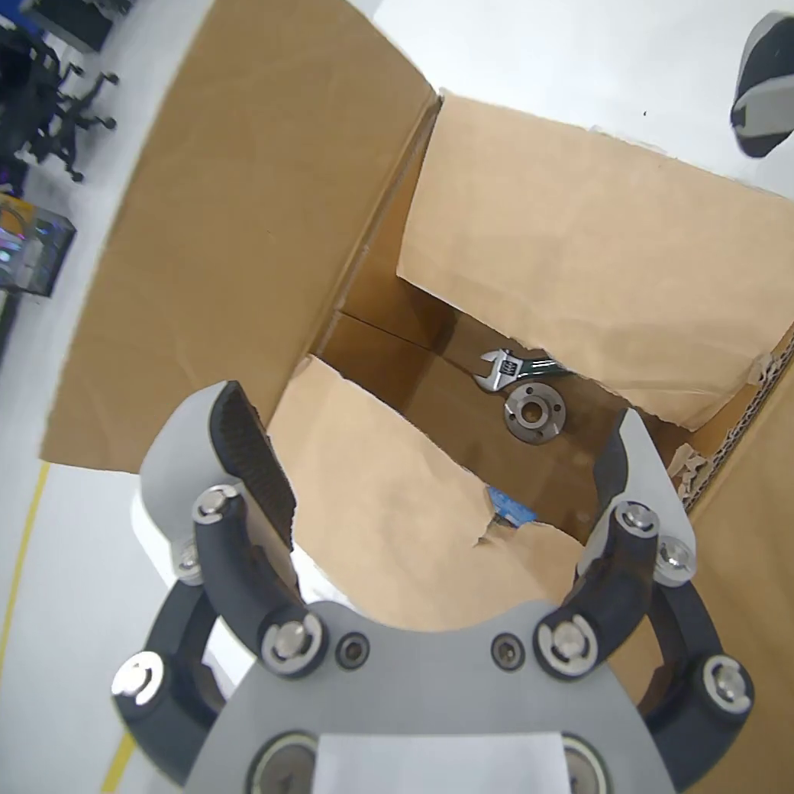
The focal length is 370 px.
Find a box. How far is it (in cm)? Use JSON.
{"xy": [255, 240], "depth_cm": 21.5}
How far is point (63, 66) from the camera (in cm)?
235.4
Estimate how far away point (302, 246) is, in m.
0.23
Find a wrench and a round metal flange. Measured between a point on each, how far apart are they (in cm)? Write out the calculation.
Wrench: pixel (510, 369), depth: about 36.1 cm
Round metal flange: pixel (540, 398), depth: about 34.4 cm
Difference in the image plane: about 3.8 cm
Depth difference = 36.1 - 34.4 = 1.7 cm
Total distance = sqrt(difference in the image plane^2 + depth difference^2) = sqrt(3.8^2 + 1.7^2) = 4.2 cm
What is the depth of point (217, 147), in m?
0.18
